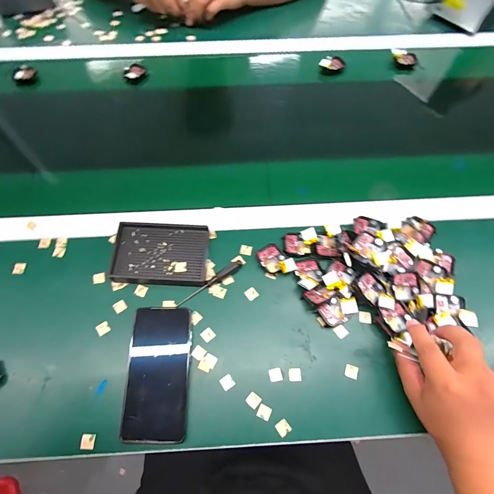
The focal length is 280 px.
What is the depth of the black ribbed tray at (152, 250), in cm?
41.8
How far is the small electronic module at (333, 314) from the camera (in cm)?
38.9
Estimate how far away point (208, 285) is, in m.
0.400
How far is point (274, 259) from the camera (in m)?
0.406
